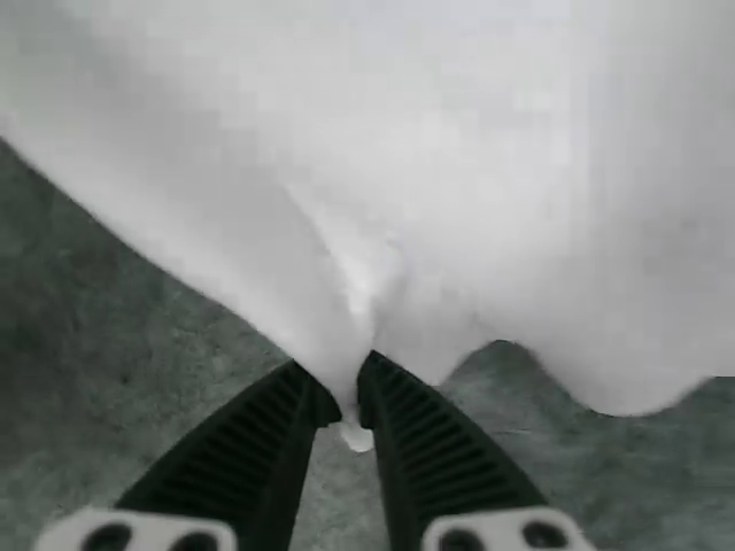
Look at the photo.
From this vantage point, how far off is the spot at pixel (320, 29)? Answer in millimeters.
The depth is 120 mm.
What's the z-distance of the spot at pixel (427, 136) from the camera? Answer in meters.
It's about 0.131 m away.
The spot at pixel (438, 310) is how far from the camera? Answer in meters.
Approximately 0.146 m.
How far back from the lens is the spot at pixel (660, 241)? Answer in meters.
It's 0.142 m away.
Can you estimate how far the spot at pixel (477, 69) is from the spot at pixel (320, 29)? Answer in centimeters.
Straight line: 3.8 cm.
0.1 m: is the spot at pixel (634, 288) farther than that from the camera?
yep
